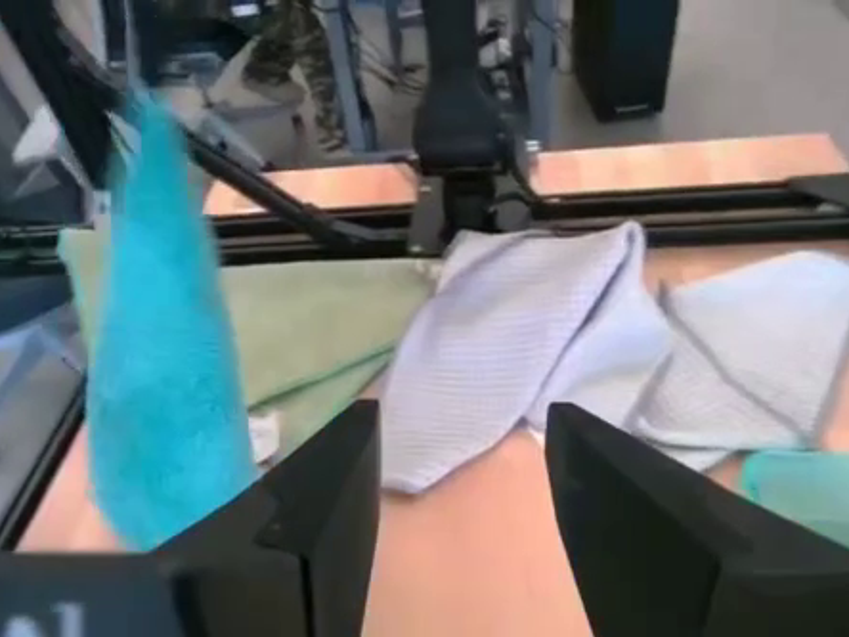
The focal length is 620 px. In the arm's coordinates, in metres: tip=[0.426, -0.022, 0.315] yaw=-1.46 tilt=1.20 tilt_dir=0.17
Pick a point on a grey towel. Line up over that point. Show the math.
Grey towel: at (507, 345)
Going straight down, the gripper lands: below the picture
Offset right in the picture ≈ 0.042 m
Offset up in the picture ≈ 0.312 m
Picture right, in the arm's axes = (cos(yaw), sin(yaw)) = (cos(-1.46), sin(-1.46)) = (0.111, -0.994)
Picture up, in the arm's axes = (-sin(yaw), cos(yaw)) = (0.994, 0.111)
Move = offset right × picture right + offset up × picture up = 0.042 × (0.111, -0.994) + 0.312 × (0.994, 0.111) = (0.315, -0.007) m
New position = tip + move = (0.426, -0.022) + (0.315, -0.007) = (0.741, -0.029) m
Distance to move = √(0.315² + (-0.007)²) = 0.315 m
Lined up before moving (within 0.02 m)? 0.315 ≥ 0.02, so no
